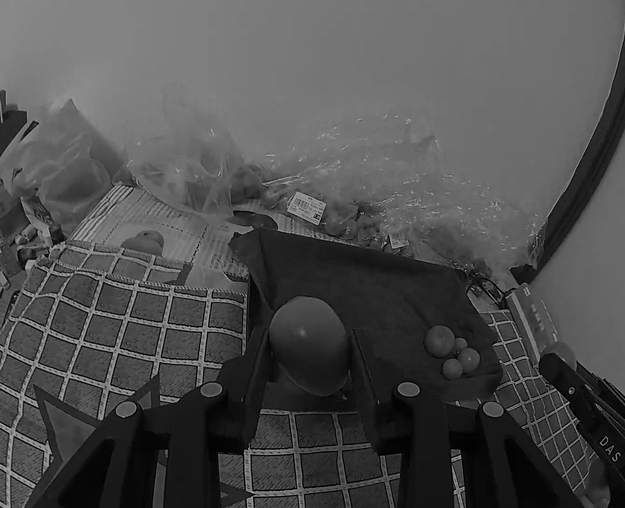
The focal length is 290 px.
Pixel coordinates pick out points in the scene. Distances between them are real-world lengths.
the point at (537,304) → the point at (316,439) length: 0.46m
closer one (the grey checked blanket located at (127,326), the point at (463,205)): the grey checked blanket located at (127,326)
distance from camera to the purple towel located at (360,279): 0.40m
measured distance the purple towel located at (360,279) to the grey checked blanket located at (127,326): 0.30m
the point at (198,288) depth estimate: 0.30m
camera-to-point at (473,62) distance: 0.37m
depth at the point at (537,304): 0.41m
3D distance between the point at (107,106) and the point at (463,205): 0.67m
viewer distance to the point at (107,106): 0.40m
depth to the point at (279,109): 0.44m
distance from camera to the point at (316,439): 0.22m
